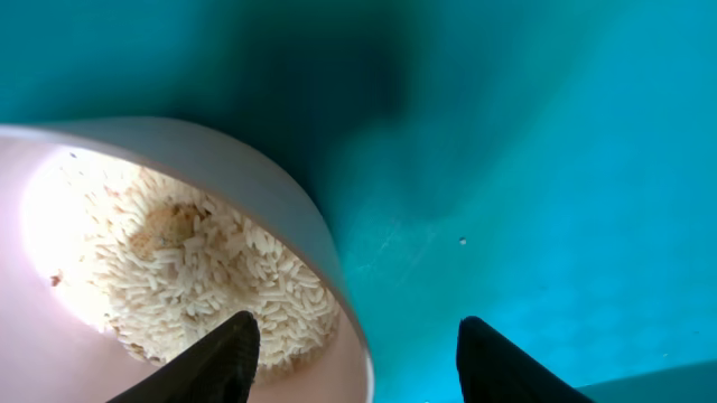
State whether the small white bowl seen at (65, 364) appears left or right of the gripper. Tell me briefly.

From what I can see, left.

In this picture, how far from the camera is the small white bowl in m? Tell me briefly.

Estimated at 0.121 m.

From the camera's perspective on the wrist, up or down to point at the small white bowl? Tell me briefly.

Shift down.

